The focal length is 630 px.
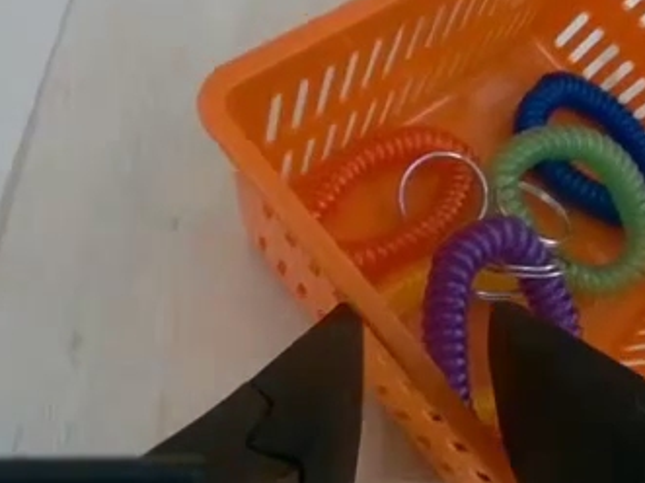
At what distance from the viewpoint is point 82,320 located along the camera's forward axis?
0.146 m

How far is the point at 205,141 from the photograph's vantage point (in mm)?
170

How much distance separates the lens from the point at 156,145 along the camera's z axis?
0.543ft

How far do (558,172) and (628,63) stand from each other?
0.046m

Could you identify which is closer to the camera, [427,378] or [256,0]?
[427,378]

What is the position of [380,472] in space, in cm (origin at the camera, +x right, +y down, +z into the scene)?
(1.4, 5.4, 15.0)

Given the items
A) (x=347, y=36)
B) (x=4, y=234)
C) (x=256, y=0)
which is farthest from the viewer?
(x=256, y=0)

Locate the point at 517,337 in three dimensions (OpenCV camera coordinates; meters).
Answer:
(0.028, 0.014, 0.089)

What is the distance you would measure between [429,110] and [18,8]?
116 millimetres

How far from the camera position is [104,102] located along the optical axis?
0.166 meters

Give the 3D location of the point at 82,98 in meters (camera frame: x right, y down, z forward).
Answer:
(-0.061, -0.037, 0.165)

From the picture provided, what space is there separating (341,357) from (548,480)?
30 millimetres

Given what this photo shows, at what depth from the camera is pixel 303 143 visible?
0.150 meters

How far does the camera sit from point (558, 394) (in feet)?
0.245

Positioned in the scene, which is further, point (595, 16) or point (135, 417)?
point (595, 16)

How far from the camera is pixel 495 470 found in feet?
0.342

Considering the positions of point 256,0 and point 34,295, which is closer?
point 34,295

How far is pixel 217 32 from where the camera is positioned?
0.183m

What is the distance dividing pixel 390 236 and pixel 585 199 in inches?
2.57

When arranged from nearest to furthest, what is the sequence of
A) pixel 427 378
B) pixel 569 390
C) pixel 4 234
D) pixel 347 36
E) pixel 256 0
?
1. pixel 569 390
2. pixel 427 378
3. pixel 347 36
4. pixel 4 234
5. pixel 256 0

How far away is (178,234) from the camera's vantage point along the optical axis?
158 millimetres

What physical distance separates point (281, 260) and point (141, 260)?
35mm
